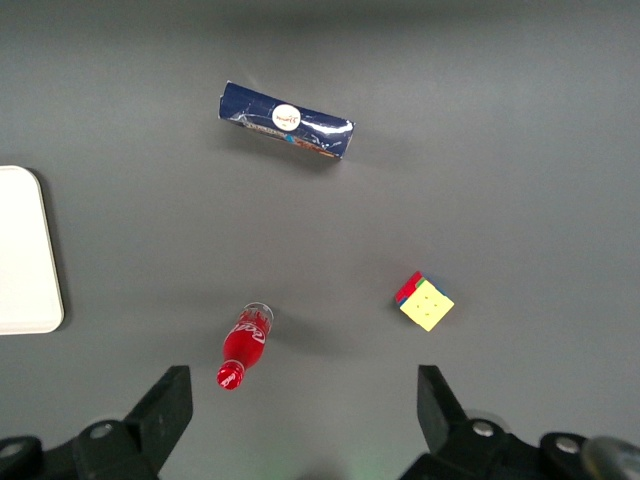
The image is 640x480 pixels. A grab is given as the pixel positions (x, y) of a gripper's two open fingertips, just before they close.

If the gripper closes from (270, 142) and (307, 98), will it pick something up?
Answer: Yes

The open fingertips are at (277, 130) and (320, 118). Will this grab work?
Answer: No

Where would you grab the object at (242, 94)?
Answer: [[282, 143], [295, 98]]

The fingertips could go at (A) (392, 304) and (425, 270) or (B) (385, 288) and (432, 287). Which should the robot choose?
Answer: A

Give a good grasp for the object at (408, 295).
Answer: [[407, 318], [440, 282]]

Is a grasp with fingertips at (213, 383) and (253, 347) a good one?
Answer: Yes

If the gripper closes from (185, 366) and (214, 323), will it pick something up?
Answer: No

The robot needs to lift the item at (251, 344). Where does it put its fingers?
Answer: [[218, 350], [254, 379]]

